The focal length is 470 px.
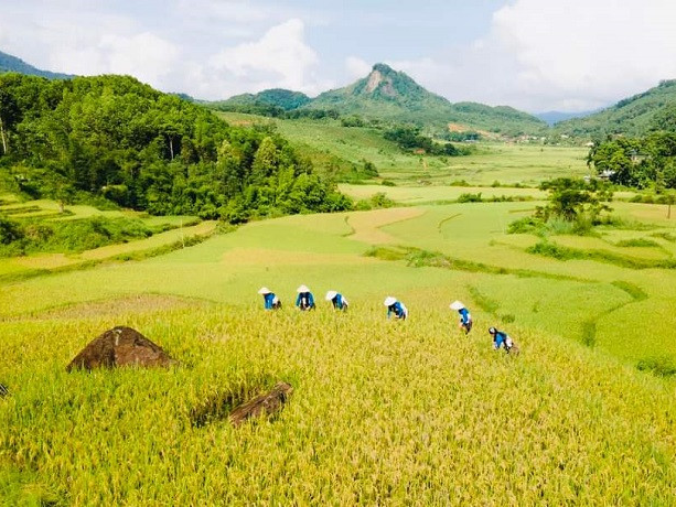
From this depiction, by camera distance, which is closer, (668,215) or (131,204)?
(668,215)

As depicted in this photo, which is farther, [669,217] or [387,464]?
[669,217]

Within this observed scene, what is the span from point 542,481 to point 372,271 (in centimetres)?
2706

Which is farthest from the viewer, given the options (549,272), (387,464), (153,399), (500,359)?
(549,272)

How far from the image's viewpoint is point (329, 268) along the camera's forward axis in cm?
3511

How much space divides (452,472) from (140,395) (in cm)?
562

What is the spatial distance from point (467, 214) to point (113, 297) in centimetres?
4542

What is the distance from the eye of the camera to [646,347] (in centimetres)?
1619

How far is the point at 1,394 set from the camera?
854 centimetres

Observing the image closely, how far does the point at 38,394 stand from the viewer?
851 cm

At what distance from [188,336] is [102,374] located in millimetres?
3090

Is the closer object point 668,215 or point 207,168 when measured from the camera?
point 668,215

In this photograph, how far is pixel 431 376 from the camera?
1046cm

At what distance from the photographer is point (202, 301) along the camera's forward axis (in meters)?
26.7

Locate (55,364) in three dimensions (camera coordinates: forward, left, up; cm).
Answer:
(1057, 622, -244)

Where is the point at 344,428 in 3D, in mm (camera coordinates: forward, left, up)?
(8179, -116, -3013)

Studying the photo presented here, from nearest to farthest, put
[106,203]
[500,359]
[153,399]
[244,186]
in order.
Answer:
[153,399] → [500,359] → [106,203] → [244,186]

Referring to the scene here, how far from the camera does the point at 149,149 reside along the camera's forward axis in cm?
7784

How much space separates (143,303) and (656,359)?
77.7 ft

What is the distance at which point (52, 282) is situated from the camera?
30.6 metres

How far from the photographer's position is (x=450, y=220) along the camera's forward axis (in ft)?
188

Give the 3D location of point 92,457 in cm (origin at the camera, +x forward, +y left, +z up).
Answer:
(697, 357, -297)

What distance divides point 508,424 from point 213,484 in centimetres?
509
